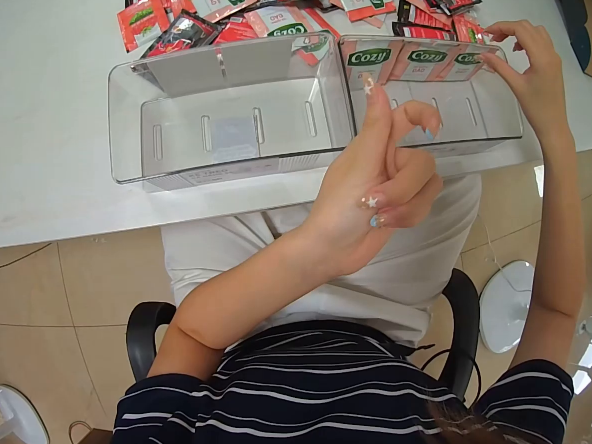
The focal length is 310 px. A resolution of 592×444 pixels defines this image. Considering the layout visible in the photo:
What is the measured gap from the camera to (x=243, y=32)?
0.297 meters

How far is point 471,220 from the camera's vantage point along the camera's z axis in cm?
46.4

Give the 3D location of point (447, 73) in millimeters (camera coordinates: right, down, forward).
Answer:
(180, -170, 298)

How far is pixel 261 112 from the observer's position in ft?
0.985

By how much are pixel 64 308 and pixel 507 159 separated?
57.49 inches

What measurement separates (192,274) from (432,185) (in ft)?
1.303

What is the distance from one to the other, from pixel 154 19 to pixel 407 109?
326 millimetres

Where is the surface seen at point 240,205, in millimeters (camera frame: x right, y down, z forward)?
(-54, -16, 296)

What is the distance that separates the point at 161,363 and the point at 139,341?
0.185m

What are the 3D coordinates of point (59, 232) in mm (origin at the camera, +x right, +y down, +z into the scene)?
(-274, 21, 279)

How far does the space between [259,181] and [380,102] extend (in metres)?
0.163

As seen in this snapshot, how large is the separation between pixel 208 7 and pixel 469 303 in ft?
1.990

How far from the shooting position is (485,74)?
329 mm

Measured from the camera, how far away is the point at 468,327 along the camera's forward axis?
465 mm

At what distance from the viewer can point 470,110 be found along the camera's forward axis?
0.321 m

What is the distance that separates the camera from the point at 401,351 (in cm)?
47.1

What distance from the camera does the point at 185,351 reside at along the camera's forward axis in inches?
11.13

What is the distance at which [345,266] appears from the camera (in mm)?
196
